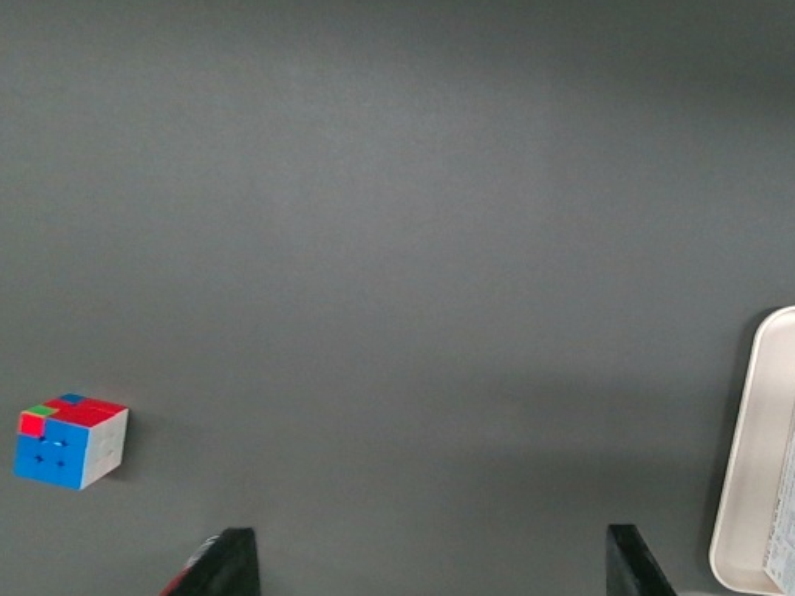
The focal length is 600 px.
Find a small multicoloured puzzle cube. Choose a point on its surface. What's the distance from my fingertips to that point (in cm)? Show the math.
Where the fingertips would meet: at (427, 528), depth ~ 16.3 cm
Small multicoloured puzzle cube: at (68, 440), depth ~ 48.3 cm
Ahead = object depth - fingertip depth = 48.3 - 16.3 = 32.0 cm
Right of the fingertips ~ -31.5 cm
Down from the fingertips ~ 3.2 cm
Total distance = sqrt(ahead**2 + right**2 + down**2) = sqrt(32.0**2 + (-31.5)**2 + 3.2**2) = 45.0 cm
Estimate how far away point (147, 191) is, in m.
0.502
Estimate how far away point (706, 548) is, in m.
0.550
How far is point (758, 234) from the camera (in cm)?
50.4
